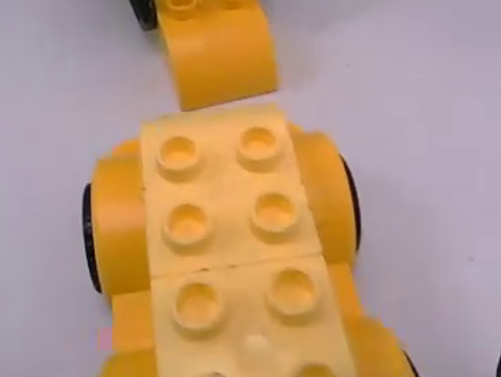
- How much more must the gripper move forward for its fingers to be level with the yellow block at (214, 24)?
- About 10.1 cm
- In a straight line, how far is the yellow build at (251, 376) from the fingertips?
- About 0.8 cm
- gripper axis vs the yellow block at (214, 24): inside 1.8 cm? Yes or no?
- No
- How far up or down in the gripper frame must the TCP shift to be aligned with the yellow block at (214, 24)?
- 3.3 cm up
